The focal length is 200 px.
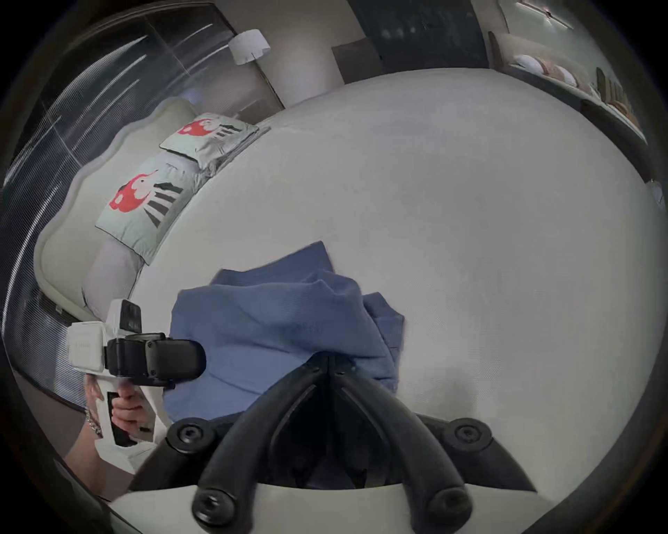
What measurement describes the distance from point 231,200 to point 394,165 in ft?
1.072

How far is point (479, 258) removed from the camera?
0.120m

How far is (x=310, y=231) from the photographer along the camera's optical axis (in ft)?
0.676

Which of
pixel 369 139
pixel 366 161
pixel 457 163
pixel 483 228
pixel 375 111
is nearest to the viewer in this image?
pixel 483 228

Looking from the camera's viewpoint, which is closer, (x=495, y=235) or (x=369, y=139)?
(x=495, y=235)

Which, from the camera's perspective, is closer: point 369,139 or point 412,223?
point 412,223

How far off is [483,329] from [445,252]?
0.205 feet

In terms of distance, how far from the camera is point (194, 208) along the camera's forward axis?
499 millimetres

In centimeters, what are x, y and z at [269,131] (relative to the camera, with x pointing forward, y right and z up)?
(65.0, -26.4, 55.4)

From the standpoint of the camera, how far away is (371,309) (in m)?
0.135

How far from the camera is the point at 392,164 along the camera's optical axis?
0.216m

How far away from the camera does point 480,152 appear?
0.173 meters

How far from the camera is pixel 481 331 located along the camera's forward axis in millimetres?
97

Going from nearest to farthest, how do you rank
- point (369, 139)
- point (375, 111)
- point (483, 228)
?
1. point (483, 228)
2. point (369, 139)
3. point (375, 111)

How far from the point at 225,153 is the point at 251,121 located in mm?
1450

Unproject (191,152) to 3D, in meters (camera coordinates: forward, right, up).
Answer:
(0.681, -0.691, 0.562)

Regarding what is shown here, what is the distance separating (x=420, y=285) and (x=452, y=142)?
0.220m

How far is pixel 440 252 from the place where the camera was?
0.136 metres

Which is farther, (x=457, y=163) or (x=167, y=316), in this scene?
(x=167, y=316)

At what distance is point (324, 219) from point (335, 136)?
0.241m

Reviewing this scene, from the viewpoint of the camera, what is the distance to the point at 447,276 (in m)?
0.125

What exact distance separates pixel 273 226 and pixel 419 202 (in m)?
0.173

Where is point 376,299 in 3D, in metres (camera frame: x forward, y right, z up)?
(0.138, 0.030, -0.022)
